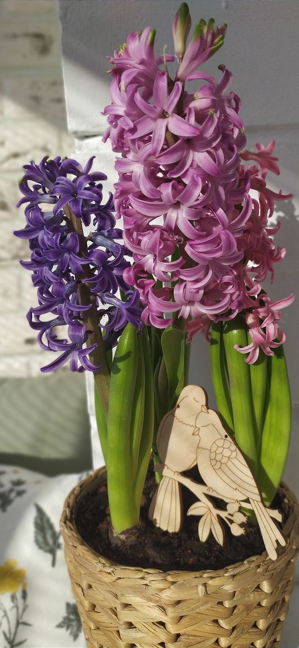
pixel 140,141 camera depth = 0.377 meters.
the carved bird figure seen at 231,474 / the wooden bird ornament seen at 215,469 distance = 0.010 meters.
3D dist pixel 209,540 to pixel 140,141 = 0.228 meters.
sensor-to-carved bird figure seen at 231,474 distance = 0.418 meters.
lens-to-pixel 130,345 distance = 0.407 meters.
closer to camera (pixel 209,540 vs pixel 72,52) = Pixel 209,540.
the wooden bird ornament seen at 215,469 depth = 0.423 meters.
